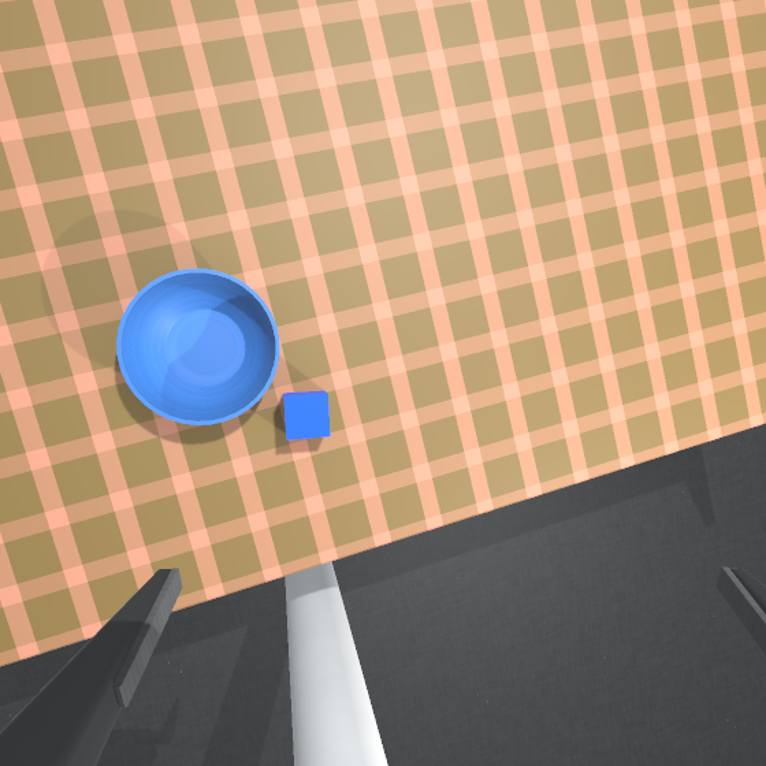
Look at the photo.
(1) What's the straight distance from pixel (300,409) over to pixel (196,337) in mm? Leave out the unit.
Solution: 99
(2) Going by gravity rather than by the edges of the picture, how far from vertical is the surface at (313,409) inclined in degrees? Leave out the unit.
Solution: 90
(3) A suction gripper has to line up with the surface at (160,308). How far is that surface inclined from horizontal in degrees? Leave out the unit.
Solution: 53
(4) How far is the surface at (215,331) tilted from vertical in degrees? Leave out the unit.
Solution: 90
